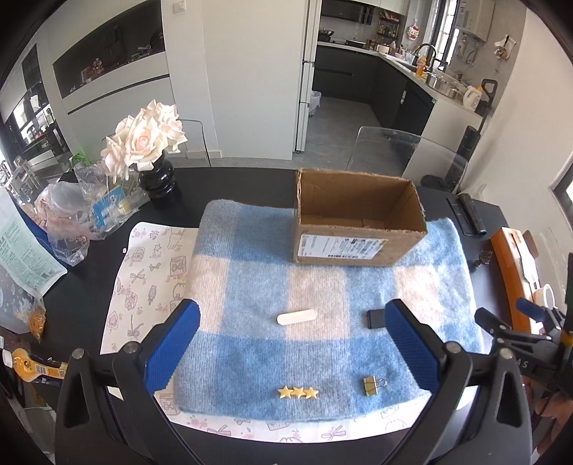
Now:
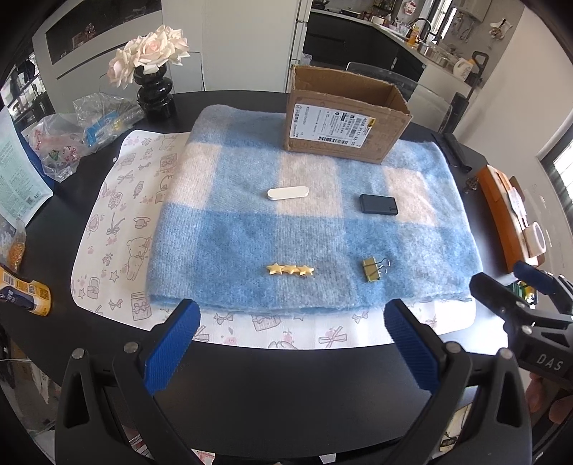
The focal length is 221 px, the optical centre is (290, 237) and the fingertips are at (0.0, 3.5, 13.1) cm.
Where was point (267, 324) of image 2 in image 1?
[279, 426]
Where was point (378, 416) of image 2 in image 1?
out of view
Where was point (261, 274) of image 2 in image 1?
[273, 396]
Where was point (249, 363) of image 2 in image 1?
[263, 453]
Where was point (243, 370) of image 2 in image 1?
[259, 455]
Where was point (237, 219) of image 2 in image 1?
[250, 345]
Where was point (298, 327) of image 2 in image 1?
[305, 427]
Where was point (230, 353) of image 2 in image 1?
[248, 445]
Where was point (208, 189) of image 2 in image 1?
[220, 312]
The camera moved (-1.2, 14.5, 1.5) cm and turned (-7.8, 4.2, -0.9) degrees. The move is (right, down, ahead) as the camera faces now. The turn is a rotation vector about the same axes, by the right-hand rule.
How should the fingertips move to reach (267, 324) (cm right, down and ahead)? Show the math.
In image 1: (279, 426)
Lens distortion: too large to triangulate
Depth ~ 26.0 cm
Right of the camera ~ -2.9 cm
Down from the camera ~ 11.0 cm
Offset = (right, down, depth) - fingertips = (-2.9, 11.0, 26.0) - (0.0, 3.5, 13.1) = (-2.9, 7.5, 12.9) cm
Between the fingers? no
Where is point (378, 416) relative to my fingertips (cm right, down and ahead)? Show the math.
In image 1: out of view, so can't triangulate
Depth ~ 21.6 cm
Right of the camera ~ 12.5 cm
Down from the camera ~ 25.5 cm
Offset = (right, down, depth) - fingertips = (12.5, 25.5, 21.6) - (0.0, 3.5, 13.1) = (12.5, 22.0, 8.5) cm
Between the fingers? no
